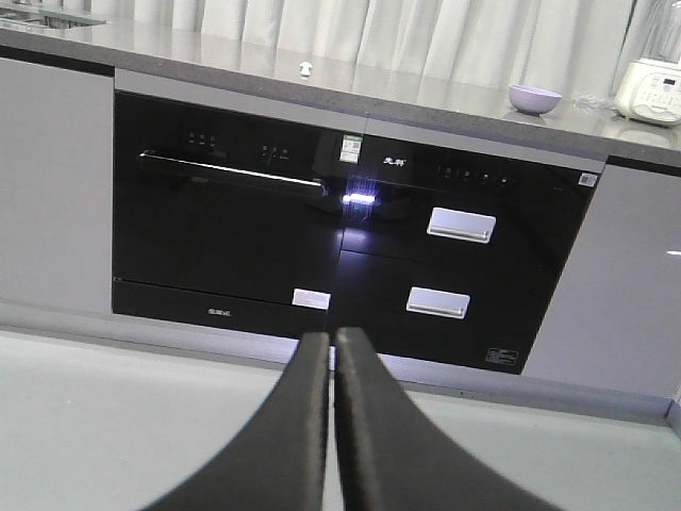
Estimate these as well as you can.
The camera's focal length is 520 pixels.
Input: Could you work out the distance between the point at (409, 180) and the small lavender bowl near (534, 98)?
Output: 0.37 m.
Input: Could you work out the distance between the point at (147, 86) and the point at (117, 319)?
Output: 0.66 m.
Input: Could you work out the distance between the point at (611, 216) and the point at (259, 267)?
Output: 0.89 m.
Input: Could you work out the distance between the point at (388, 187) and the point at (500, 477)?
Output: 1.25 m.
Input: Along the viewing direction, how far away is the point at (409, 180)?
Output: 1.29 m.
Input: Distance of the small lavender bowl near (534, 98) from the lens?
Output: 1.30 m.
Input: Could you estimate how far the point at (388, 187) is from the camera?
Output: 1.30 m.
